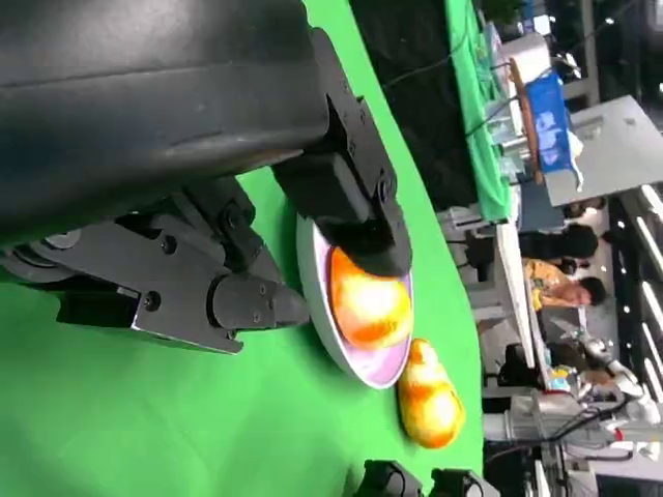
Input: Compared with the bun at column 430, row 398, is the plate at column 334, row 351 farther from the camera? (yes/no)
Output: no
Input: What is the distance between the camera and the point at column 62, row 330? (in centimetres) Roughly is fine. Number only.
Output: 14
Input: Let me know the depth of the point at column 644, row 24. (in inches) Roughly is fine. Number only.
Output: 189
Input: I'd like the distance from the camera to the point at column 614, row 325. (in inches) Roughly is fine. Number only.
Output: 195
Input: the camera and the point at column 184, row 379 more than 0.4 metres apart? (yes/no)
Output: no
